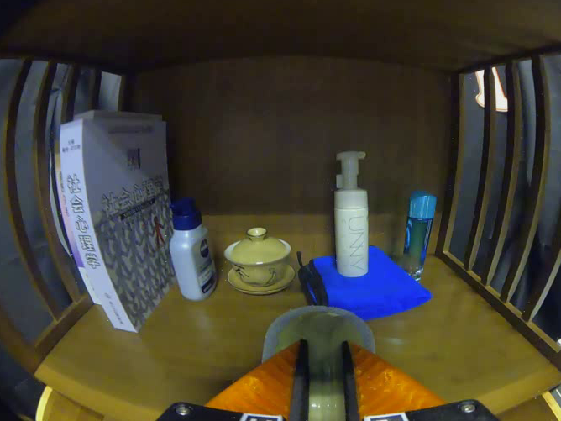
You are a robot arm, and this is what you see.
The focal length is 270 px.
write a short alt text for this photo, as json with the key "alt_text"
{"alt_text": "a gripper with orange fingers in front of a wooden shelf holding a book, bottles, a lidded bowl and a blue cloth"}
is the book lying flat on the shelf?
no, it's standing upright
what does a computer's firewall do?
blocks unwanted network traffic
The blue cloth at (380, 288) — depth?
About 28.8 cm.
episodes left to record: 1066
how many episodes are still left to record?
there are 1066 episodes left to record.
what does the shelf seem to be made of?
the shelf looks like it's made of wood.
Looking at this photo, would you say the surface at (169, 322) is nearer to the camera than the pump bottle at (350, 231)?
Yes.
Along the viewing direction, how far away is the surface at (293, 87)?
About 35.7 cm.
